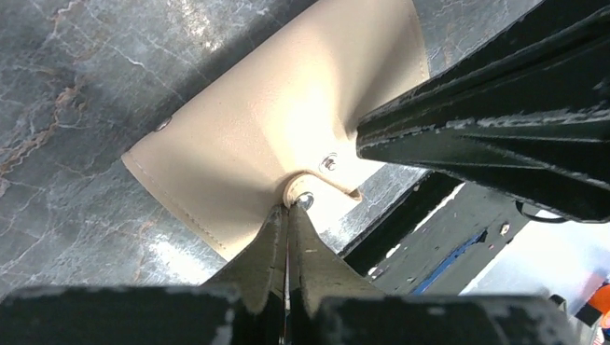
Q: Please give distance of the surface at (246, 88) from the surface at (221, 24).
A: 0.021 m
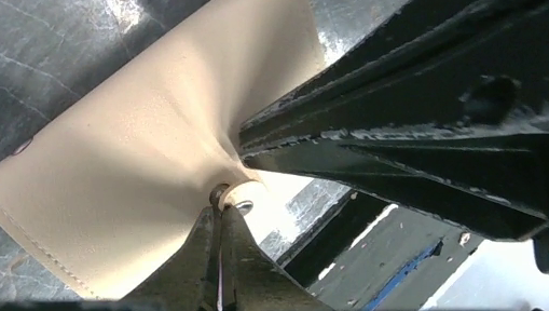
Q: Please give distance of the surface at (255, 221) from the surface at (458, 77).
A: 0.097 m
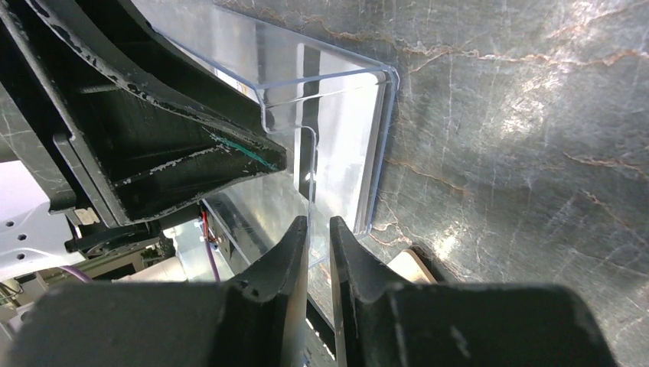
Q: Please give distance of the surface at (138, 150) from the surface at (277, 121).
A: 0.081 m
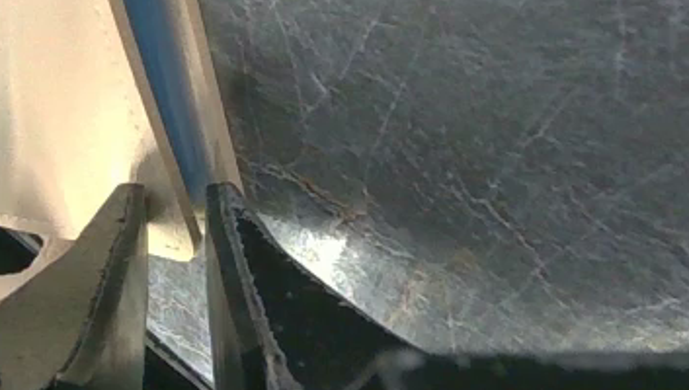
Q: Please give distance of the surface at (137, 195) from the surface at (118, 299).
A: 0.041 m
